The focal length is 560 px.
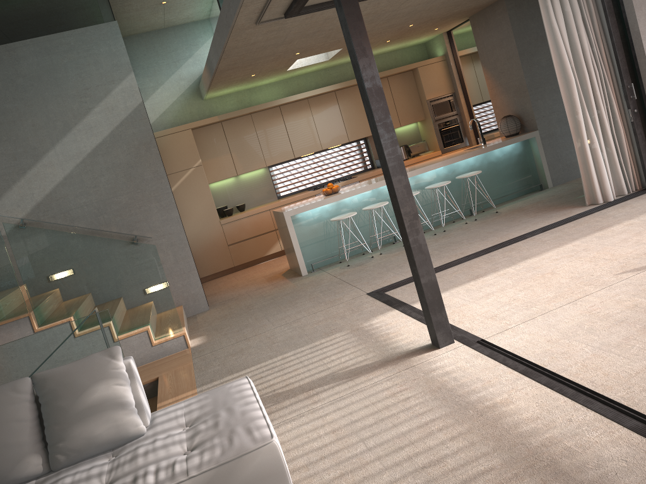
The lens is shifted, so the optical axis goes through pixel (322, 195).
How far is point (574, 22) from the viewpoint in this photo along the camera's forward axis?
6496 mm

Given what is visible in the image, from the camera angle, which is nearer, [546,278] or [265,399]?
[265,399]

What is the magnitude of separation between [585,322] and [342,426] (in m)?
1.75

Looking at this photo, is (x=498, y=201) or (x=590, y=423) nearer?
(x=590, y=423)

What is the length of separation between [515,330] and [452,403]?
992mm

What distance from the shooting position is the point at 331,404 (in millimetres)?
3555

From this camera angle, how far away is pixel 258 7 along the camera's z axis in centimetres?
501

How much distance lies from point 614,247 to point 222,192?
654cm

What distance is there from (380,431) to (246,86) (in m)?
7.44

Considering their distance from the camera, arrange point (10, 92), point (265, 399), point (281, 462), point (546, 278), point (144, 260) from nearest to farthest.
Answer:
point (281, 462)
point (265, 399)
point (546, 278)
point (144, 260)
point (10, 92)

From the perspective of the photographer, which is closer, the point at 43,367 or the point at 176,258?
the point at 43,367

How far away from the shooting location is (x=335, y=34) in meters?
7.31

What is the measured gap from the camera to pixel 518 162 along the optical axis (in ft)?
28.1

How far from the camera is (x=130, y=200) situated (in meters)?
6.90

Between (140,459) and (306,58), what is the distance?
7.50 meters

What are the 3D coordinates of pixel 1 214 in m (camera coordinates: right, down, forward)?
(-3.76, 0.23, 6.52)

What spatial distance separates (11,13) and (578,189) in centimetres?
763

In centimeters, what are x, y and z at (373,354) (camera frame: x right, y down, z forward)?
(37, 119, 415)

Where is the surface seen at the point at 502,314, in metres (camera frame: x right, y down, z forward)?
(1.36, 0.91, 4.23)

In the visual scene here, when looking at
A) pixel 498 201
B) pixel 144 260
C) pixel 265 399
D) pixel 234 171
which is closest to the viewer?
pixel 265 399

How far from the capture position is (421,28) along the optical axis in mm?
8869

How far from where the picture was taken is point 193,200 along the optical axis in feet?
29.8

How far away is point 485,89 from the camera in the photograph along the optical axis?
10766 millimetres
